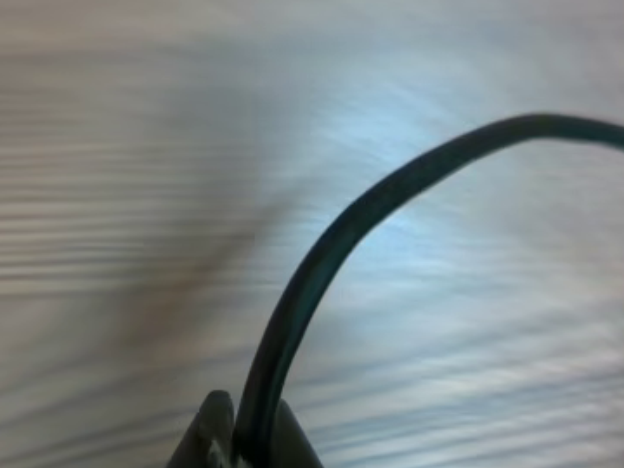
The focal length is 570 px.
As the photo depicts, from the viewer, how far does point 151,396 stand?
7.93 inches

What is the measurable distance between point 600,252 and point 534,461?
0.079m

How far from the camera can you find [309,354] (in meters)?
0.204

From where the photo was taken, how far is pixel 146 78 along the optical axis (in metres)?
0.202

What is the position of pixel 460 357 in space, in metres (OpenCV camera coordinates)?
(0.053, 0.044, 0.209)

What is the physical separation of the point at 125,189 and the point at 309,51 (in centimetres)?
8.4

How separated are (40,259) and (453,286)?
0.151m

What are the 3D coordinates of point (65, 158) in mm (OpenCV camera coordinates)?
(-91, -28, 200)

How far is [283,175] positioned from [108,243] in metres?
0.069

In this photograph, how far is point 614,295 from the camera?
0.699 ft

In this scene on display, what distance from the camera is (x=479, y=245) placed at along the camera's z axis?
21.0 centimetres

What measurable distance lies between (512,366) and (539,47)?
0.116 m

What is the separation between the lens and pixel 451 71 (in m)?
0.209

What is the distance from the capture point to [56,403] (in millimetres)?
199

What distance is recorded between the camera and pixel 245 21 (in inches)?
8.05

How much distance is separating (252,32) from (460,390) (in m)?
0.151

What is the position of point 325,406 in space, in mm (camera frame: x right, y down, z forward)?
(4, 62, 206)

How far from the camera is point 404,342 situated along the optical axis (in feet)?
0.681
